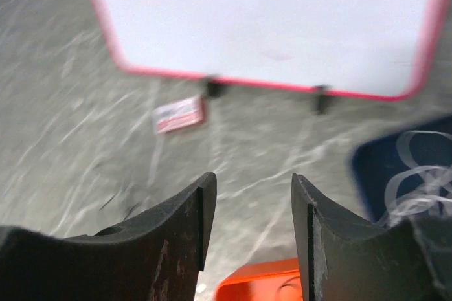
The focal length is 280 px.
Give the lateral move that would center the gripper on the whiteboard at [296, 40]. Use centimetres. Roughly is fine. 4 centimetres to the right
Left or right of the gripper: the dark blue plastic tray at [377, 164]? right
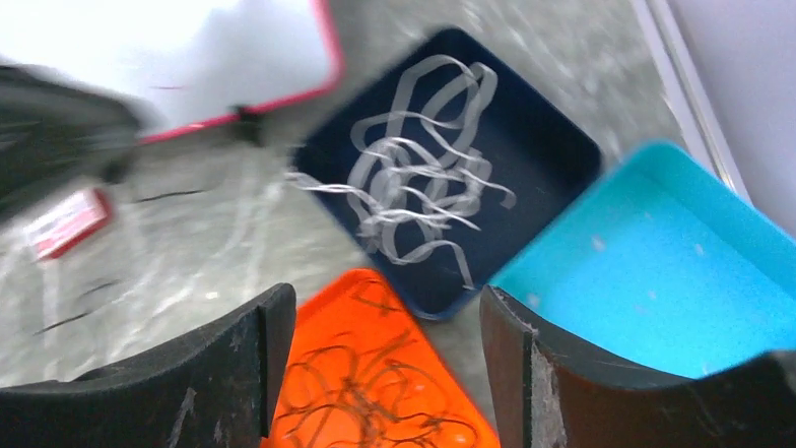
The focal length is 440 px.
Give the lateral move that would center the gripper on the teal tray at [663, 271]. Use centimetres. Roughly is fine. 21 centimetres to the right
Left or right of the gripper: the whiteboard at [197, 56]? left
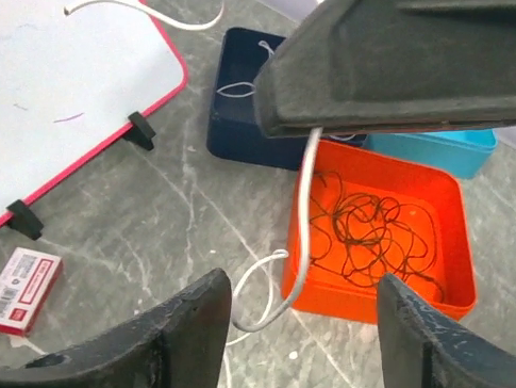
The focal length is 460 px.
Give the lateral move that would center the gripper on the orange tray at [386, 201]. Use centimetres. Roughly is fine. 8 centimetres to the right
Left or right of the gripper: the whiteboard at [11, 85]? left
